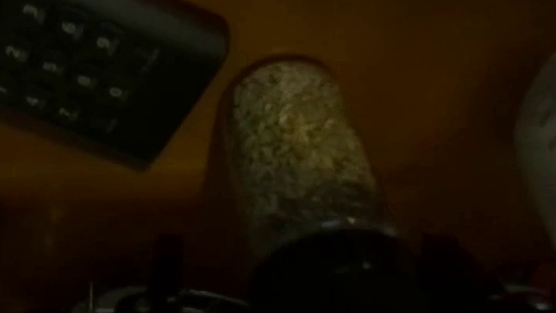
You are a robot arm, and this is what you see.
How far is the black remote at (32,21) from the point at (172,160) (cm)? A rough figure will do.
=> Around 9 cm, point to point.
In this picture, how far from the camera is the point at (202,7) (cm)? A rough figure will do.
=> About 18 cm.
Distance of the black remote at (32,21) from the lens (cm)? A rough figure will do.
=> 15 cm or so.
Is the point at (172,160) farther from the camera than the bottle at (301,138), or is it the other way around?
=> That would be the point at (172,160).
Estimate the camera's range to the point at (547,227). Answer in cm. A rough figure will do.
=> It's about 19 cm away.
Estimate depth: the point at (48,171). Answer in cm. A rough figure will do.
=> Close to 21 cm.
